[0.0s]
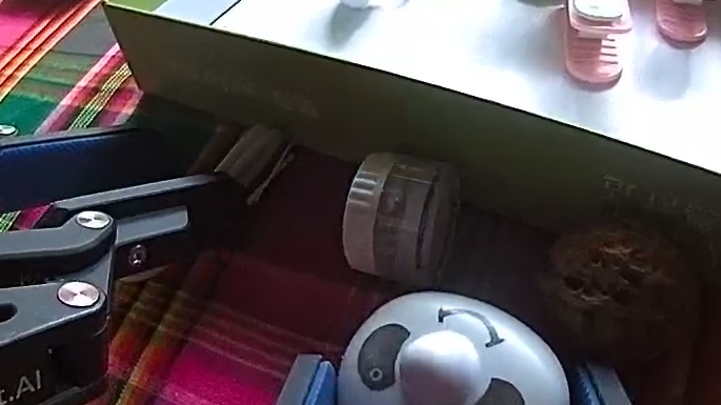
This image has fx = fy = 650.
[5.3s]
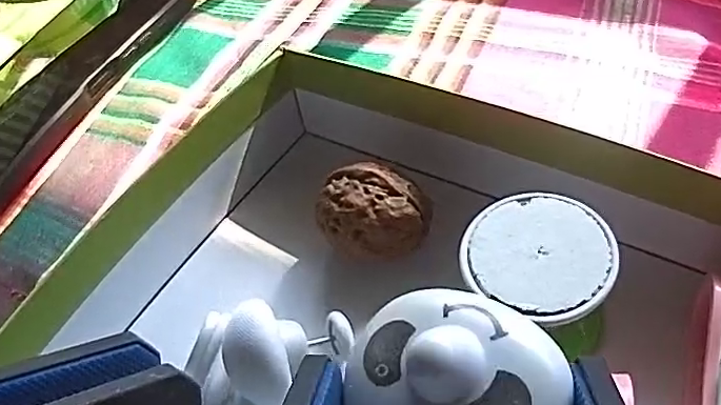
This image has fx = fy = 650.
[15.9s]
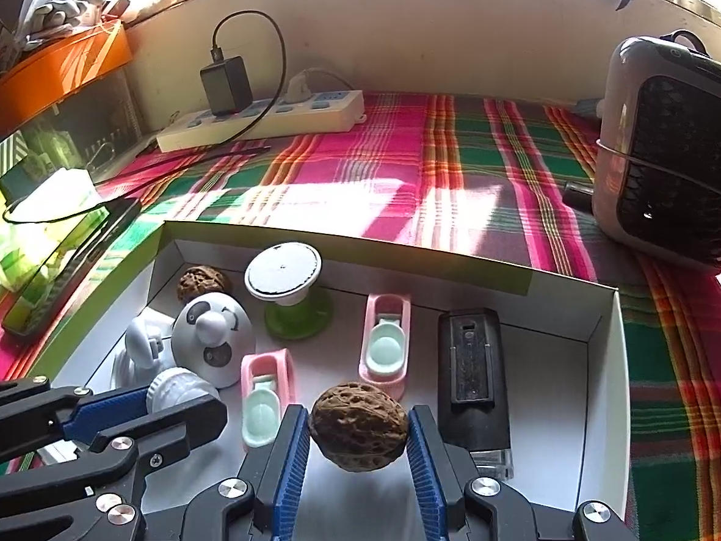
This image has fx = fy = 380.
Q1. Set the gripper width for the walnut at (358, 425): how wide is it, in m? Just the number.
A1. 0.031

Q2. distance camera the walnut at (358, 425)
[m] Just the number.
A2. 0.105

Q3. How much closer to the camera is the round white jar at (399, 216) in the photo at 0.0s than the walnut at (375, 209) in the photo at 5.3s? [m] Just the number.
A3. 0.034

